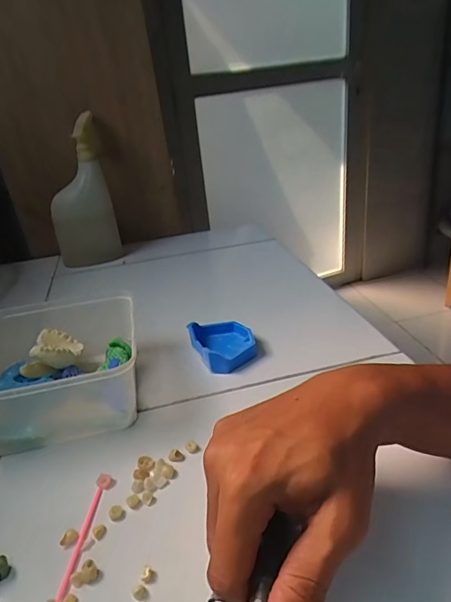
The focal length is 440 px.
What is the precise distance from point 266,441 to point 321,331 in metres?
0.646

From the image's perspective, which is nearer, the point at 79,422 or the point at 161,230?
the point at 79,422

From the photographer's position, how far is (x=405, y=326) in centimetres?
188.7

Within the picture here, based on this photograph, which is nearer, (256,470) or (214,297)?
(256,470)

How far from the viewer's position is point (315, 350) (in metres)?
0.875

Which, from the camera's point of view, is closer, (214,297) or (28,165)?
(28,165)

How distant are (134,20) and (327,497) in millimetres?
672

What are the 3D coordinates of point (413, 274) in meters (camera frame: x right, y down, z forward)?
(0.893, -0.125, 2.093)

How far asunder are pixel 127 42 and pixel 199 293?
1.348ft

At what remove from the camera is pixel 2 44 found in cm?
62.4

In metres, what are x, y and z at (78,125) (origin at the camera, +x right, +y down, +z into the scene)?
(-0.222, -0.265, 0.663)

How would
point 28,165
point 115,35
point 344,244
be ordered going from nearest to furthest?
point 115,35 < point 28,165 < point 344,244

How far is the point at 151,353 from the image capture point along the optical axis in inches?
19.52

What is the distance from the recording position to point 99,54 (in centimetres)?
65.3

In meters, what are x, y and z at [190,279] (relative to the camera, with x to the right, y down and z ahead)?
(-0.064, -0.040, 0.798)

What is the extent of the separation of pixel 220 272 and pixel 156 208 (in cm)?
17.1

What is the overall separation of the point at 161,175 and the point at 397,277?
1591 millimetres

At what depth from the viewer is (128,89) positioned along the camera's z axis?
0.688 metres

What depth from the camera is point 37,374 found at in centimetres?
44.7

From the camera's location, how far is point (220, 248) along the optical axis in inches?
31.18

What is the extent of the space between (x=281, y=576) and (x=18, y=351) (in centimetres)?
38.1

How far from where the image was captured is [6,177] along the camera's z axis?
72.0 centimetres

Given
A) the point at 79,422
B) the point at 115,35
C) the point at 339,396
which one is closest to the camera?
the point at 339,396
